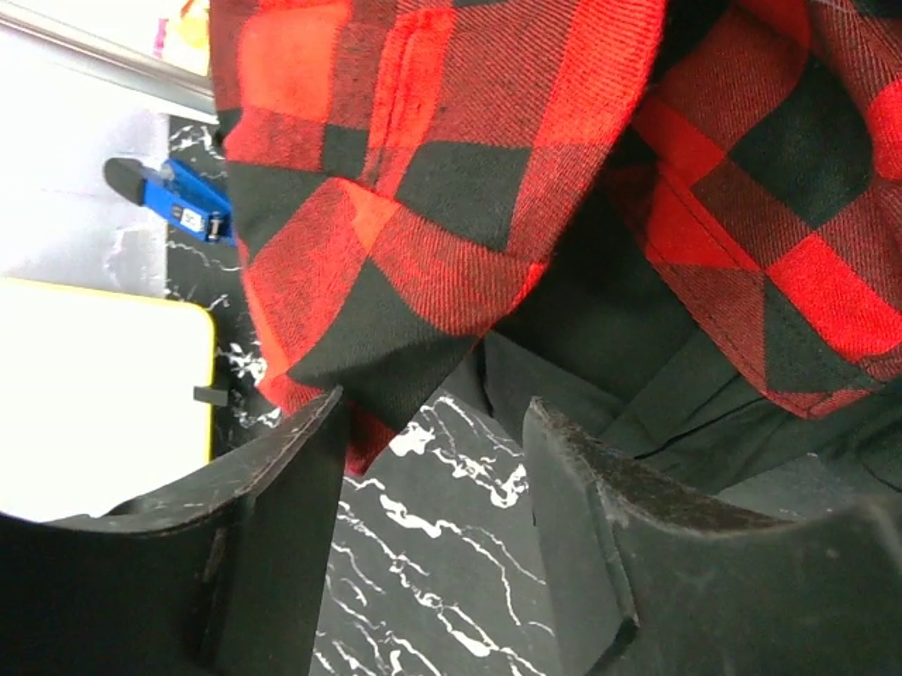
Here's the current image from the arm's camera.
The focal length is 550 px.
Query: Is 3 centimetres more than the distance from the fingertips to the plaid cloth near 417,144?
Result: no
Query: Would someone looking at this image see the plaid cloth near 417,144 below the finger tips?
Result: no
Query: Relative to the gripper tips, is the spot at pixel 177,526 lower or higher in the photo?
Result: lower
